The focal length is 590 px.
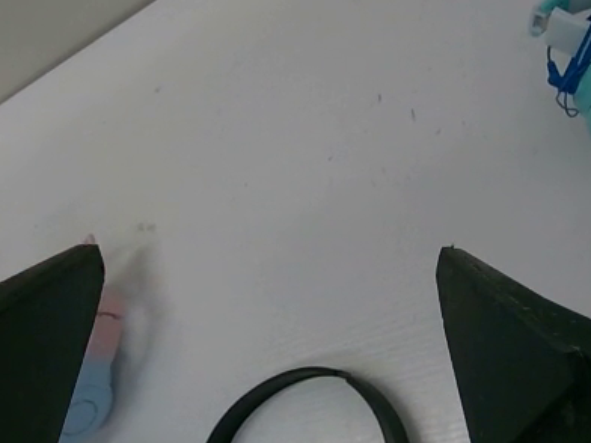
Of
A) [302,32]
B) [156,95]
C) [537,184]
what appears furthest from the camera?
[156,95]

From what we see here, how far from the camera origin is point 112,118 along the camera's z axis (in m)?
0.675

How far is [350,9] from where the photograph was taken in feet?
1.788

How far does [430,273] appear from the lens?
0.422 m

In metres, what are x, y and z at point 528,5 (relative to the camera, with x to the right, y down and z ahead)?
(0.182, -0.169, 0.452)

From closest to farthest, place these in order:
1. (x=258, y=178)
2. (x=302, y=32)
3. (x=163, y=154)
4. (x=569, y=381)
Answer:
(x=569, y=381) < (x=258, y=178) < (x=302, y=32) < (x=163, y=154)

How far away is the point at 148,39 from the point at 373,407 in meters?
0.506

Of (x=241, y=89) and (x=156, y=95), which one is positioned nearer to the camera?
(x=241, y=89)

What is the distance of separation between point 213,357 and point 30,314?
0.393 metres

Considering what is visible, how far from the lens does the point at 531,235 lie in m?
0.395

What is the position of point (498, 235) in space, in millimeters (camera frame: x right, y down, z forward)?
(138, 9, 407)

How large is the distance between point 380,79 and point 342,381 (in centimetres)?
25.0

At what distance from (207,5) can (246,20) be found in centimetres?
7.2

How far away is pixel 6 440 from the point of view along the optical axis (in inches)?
4.10

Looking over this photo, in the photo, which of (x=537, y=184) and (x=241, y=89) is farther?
(x=241, y=89)

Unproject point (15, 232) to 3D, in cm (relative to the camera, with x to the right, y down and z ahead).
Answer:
(-33.1, 1.3, 69.6)

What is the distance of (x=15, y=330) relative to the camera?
0.348 feet

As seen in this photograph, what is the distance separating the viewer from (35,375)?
0.377 ft

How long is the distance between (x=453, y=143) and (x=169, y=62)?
0.356 metres

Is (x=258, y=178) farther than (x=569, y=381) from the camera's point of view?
Yes

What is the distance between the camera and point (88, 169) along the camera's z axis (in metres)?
0.667

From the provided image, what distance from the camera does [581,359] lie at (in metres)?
0.082

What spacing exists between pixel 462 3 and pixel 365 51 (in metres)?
0.090
